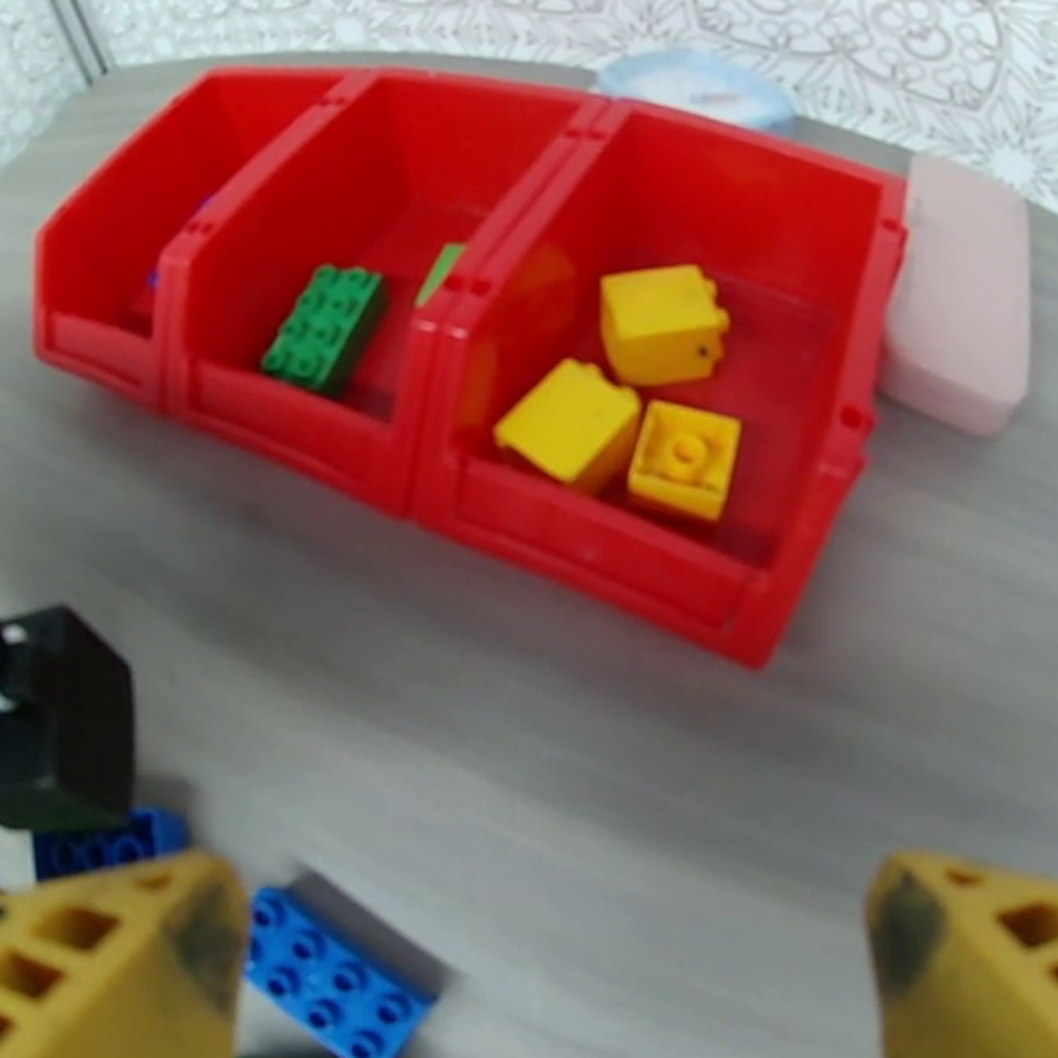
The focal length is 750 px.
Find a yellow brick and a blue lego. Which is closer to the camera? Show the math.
Yellow brick: pixel (578, 420), depth ~ 24.1 cm
Blue lego: pixel (359, 1012), depth ~ 17.9 cm
Comparison: 17.9 < 24.1
Answer: blue lego
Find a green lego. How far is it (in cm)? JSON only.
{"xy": [325, 334], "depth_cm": 28.2}
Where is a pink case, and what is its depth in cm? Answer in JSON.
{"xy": [960, 311], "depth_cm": 26.6}
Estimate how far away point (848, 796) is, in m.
0.218
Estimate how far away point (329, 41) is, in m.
0.473
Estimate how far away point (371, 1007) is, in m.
0.177
